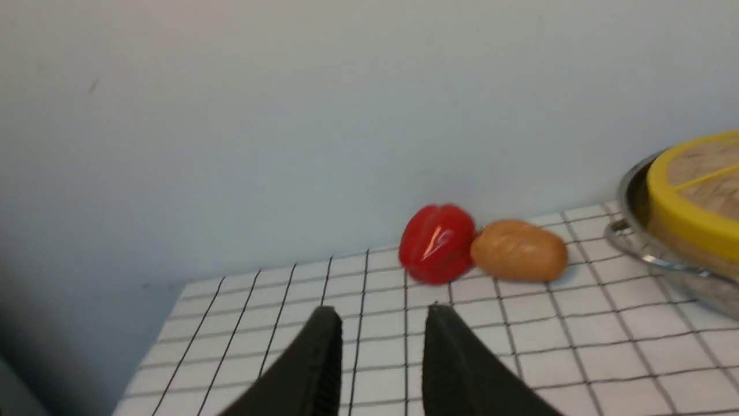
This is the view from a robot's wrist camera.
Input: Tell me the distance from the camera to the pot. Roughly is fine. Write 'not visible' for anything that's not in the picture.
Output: It's roughly 0.43 m from the lens.
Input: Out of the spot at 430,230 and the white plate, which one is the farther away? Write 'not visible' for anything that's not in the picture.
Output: not visible
